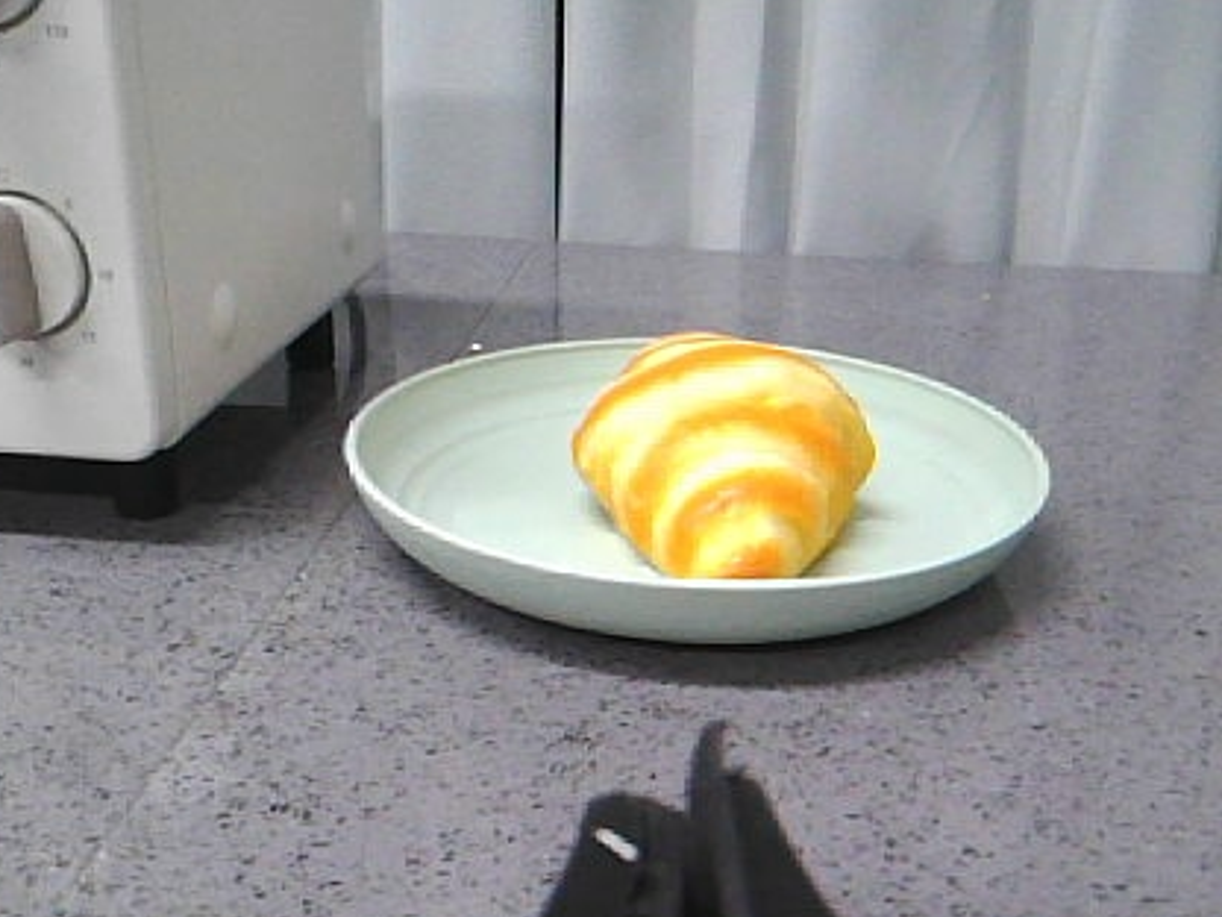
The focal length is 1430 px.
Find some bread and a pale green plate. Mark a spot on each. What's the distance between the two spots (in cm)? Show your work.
Bread: at (724, 451), depth ~ 36.6 cm
Pale green plate: at (462, 471), depth ~ 42.7 cm
Gap in the image plane ~ 7.6 cm
Depth gap = 42.7 - 36.6 = 6.1 cm
Total distance = sqrt(gap in the image plane**2 + depth gap**2) = sqrt(7.6**2 + 6.1**2) = 9.7 cm
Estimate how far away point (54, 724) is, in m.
0.305
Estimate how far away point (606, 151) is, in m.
0.727
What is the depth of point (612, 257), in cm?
73.0
